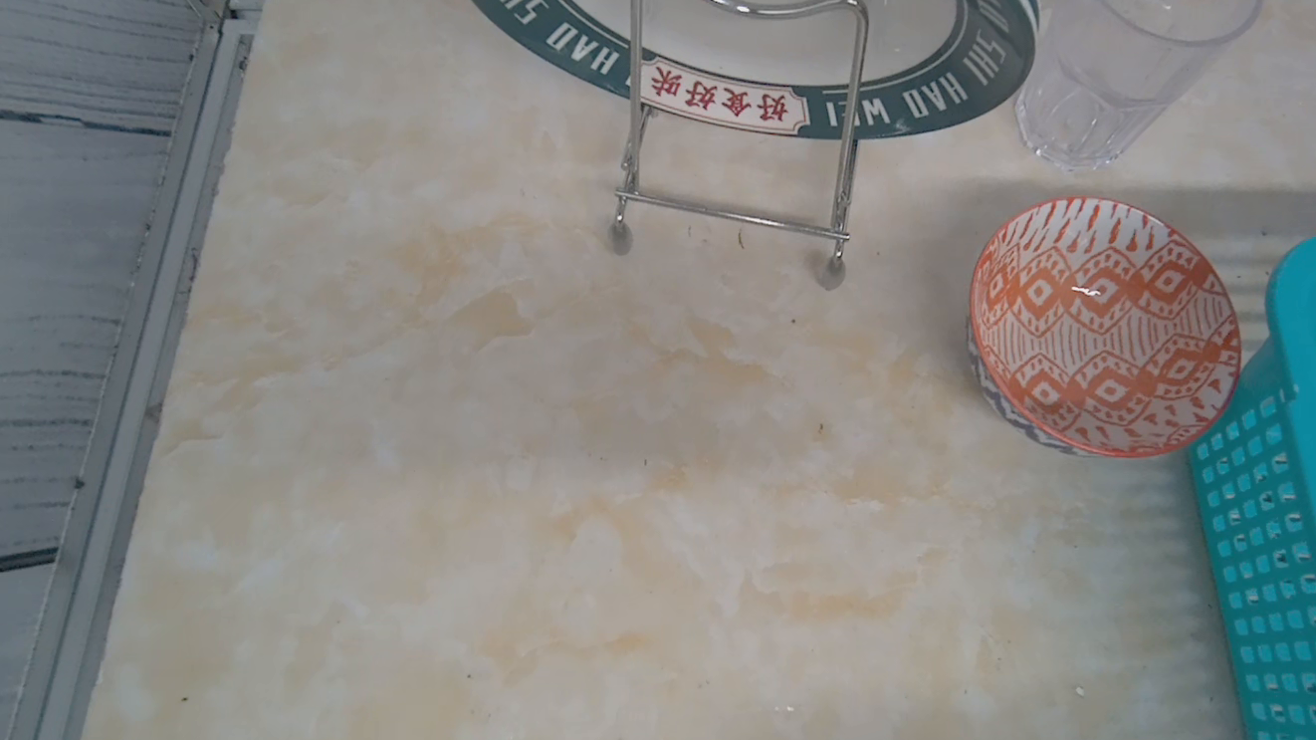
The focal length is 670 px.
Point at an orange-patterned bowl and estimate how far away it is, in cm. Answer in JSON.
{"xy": [1103, 327], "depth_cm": 32.9}
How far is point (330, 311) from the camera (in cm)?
33.5
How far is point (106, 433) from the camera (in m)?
0.35
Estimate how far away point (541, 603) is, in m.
0.30
